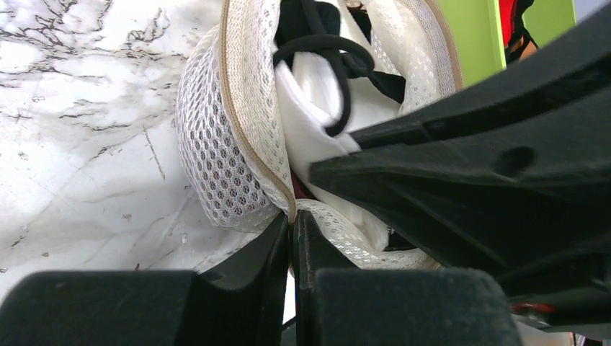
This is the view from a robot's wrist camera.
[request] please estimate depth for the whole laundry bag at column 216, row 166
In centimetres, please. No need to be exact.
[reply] Roughly 13 cm
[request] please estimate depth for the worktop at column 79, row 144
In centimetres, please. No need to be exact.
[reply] Roughly 15 cm
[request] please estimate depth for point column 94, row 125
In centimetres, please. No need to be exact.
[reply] Roughly 16 cm
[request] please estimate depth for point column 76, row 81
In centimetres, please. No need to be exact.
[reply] Roughly 15 cm
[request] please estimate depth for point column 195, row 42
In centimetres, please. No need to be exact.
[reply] Roughly 19 cm
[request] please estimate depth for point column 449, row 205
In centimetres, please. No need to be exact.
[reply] Roughly 10 cm
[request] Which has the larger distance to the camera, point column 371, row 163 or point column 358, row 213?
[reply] Point column 358, row 213
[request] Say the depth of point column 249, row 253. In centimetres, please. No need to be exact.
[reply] Roughly 9 cm
